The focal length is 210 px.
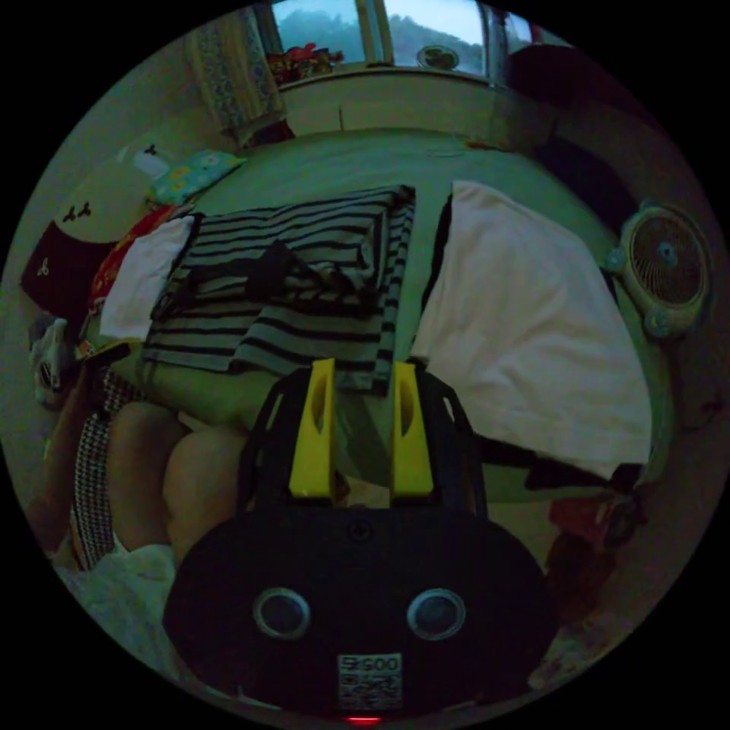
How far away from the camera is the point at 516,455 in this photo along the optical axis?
0.684 feet

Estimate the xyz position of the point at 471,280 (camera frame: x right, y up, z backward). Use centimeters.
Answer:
(11.3, 9.8, -20.0)

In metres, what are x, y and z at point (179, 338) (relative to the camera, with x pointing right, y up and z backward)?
(-0.365, 0.063, -0.317)

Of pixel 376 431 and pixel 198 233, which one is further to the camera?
pixel 198 233

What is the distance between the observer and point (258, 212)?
0.410m

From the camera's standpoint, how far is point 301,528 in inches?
1.76

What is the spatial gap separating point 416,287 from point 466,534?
29.7 centimetres

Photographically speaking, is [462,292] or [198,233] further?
[198,233]

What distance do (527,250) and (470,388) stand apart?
7.58 inches

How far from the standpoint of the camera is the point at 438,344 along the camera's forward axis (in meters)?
0.215

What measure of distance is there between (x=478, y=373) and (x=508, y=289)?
101 millimetres

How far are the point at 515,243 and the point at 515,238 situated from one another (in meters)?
0.012

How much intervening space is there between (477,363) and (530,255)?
0.162 m

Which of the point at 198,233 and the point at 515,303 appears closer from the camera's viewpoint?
the point at 515,303

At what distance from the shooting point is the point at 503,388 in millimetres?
190

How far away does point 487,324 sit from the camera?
0.648ft

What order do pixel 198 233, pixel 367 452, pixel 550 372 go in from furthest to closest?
pixel 198 233 → pixel 367 452 → pixel 550 372

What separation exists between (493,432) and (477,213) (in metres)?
0.275

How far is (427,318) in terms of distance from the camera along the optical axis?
0.230 metres

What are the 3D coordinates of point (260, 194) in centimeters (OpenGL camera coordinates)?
(-33.1, 55.1, -47.6)

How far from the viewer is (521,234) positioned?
20.2cm

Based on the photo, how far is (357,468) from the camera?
0.250m

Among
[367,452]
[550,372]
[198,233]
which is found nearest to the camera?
[550,372]
